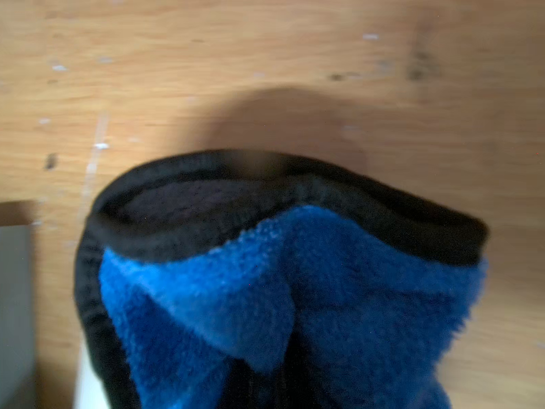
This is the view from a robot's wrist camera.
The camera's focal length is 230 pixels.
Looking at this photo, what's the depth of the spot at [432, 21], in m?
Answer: The depth is 0.108 meters.
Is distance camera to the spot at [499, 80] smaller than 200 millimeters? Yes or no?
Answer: Yes.
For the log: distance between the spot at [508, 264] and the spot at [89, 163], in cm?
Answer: Best guess: 20.7 centimeters.
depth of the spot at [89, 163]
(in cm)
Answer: Estimated at 12.0 centimeters.
